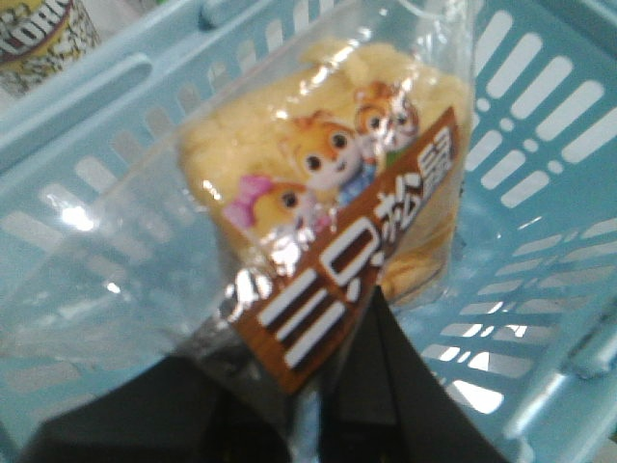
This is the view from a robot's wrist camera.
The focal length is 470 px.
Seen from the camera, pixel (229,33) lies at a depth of 9.1 inches.
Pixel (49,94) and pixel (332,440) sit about 6.9 inches from each other.
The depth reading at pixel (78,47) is 14.0 inches.
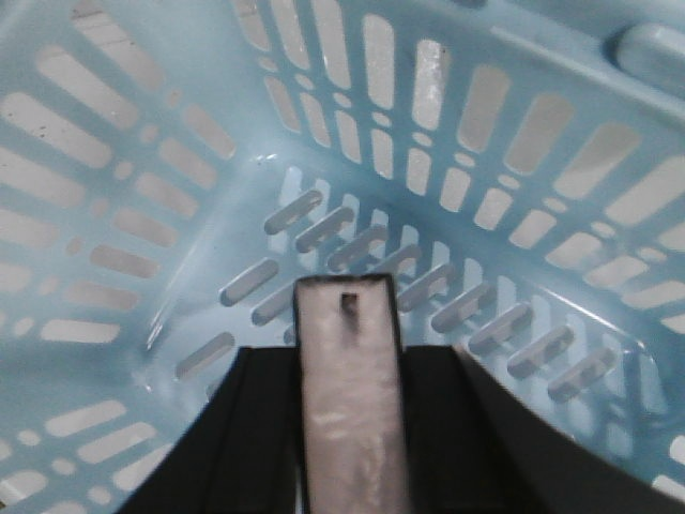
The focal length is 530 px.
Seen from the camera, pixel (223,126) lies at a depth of 10.3 inches.
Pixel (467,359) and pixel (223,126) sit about 7.7 inches from each other.
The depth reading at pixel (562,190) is 7.5 inches.
